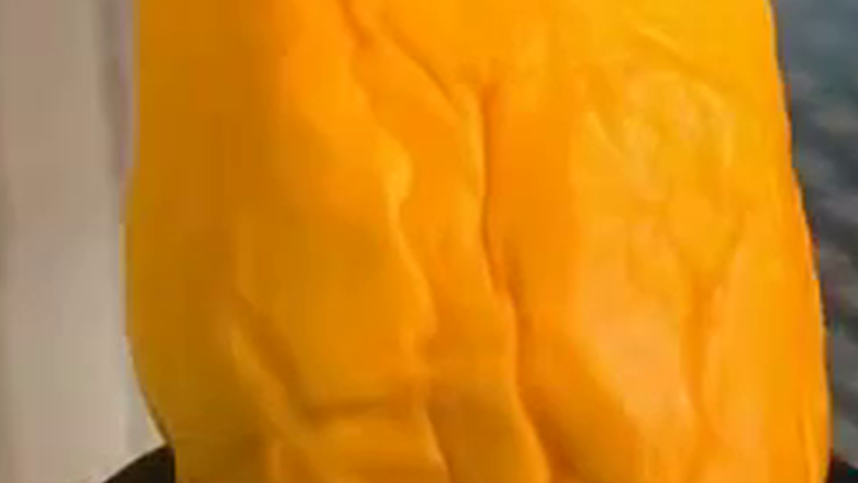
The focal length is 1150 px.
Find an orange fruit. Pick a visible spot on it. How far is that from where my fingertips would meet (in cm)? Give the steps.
Where the fingertips would meet: pixel (505, 482), depth ≈ 10.9 cm
Orange fruit: pixel (474, 288), depth ≈ 7.3 cm
Forward = object depth − fingertip depth = 7.3 − 10.9 = -3.6 cm
Right of the fingertips ≈ -0.5 cm
Down from the fingertips ≈ -1.8 cm
Total distance = √(forward² + right² + down²) = √((-3.6)² + (-0.5)² + (-1.8)²) = 4.1 cm
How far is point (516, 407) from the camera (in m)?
0.072
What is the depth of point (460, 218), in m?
0.074
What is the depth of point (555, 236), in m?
0.074
